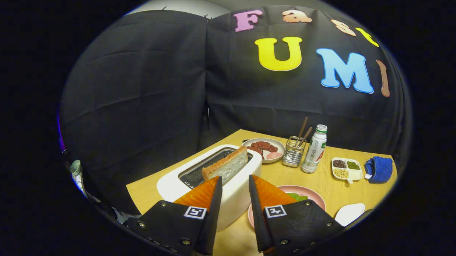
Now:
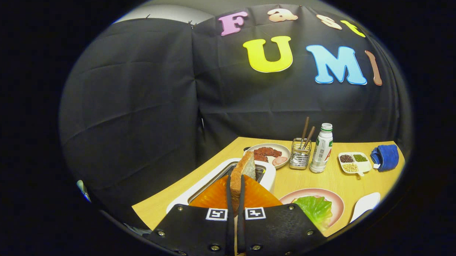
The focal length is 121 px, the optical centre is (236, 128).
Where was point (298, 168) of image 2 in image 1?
[290, 165]
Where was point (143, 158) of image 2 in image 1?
[146, 140]
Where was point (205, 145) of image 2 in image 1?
[208, 134]
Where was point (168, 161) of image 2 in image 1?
[169, 146]
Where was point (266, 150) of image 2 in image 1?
[263, 145]
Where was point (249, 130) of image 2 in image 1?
[251, 124]
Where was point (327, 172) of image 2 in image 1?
[317, 173]
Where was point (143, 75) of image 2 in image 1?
[156, 63]
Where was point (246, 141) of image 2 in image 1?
[246, 134]
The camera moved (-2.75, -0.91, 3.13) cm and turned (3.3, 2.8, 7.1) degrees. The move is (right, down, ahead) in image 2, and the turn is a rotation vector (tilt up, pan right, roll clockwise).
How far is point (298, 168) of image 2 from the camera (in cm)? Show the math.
Match in image 1: (290, 165)
Lens distortion: too large to triangulate
Depth ≈ 40.6 cm
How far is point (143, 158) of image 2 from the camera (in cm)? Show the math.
Match in image 1: (146, 140)
Lens distortion: too large to triangulate
Depth ≈ 56.6 cm
